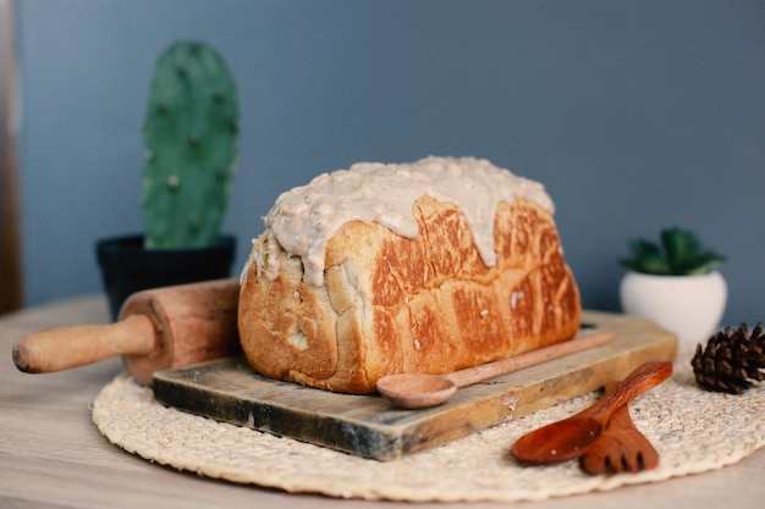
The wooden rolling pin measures 0.055 m across.
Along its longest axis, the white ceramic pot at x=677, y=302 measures 0.073 m.
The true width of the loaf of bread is 0.118 m.
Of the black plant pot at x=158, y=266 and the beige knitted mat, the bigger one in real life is the beige knitted mat.
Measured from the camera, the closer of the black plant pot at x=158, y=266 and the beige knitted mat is the beige knitted mat.
